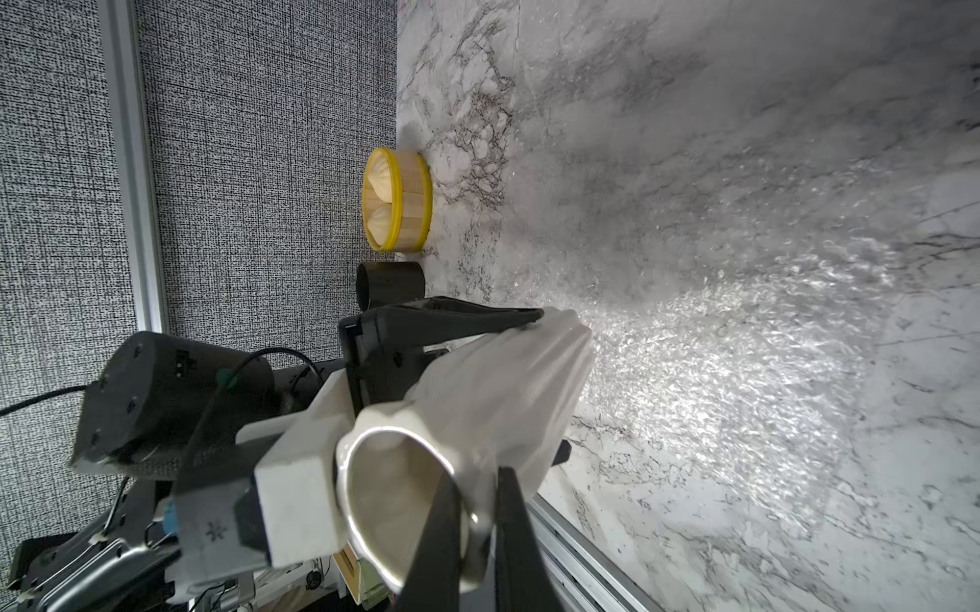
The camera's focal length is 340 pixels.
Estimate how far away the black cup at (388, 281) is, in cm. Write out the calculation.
Physical size ~ 12.3 cm
Edge pixels: (356, 288), (424, 274)
Size in the image = sqrt((424 - 356)**2 + (288 - 274)**2) = 69 px
Distance = focal length * physical size / size in the image = 340 * 12.3 / 69 = 60.6 cm
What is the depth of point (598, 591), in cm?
32.3
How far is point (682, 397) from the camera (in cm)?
25.8
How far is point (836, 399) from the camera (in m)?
0.190
